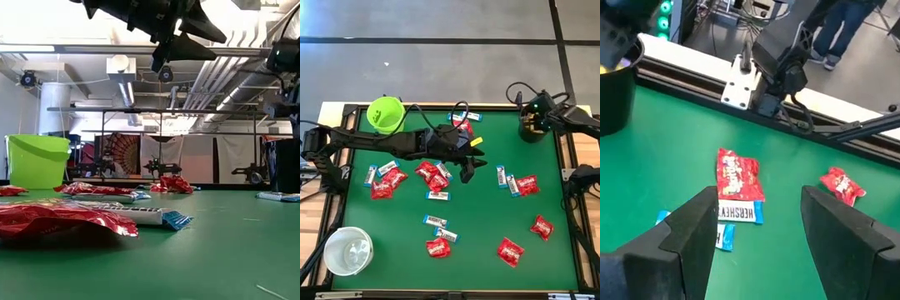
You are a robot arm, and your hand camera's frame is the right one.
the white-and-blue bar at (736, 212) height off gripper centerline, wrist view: 14 centimeters down
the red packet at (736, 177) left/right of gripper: Left
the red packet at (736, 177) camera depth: 39 centimeters
